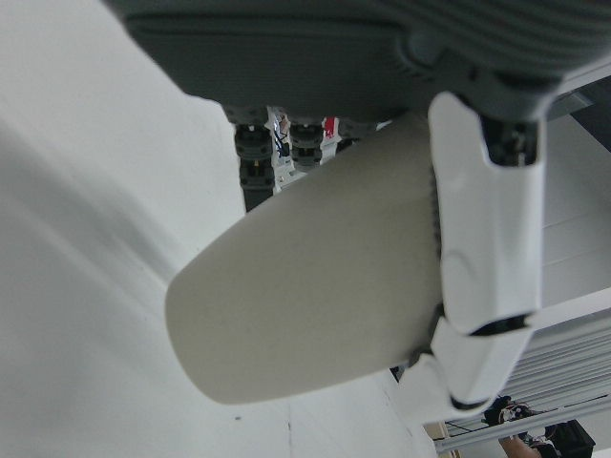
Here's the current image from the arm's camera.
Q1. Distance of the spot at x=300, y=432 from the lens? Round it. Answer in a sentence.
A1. Looking through the camera, the spot at x=300, y=432 is about 0.42 metres away.

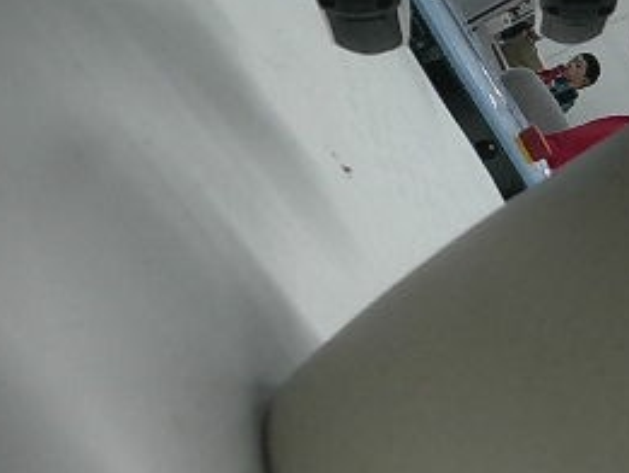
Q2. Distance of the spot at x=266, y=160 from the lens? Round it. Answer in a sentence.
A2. Looking through the camera, the spot at x=266, y=160 is about 0.27 metres away.

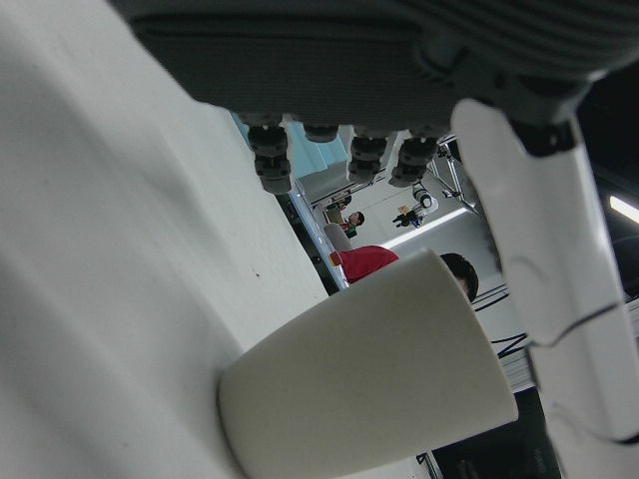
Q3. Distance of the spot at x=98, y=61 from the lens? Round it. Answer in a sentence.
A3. Looking through the camera, the spot at x=98, y=61 is about 0.23 metres away.

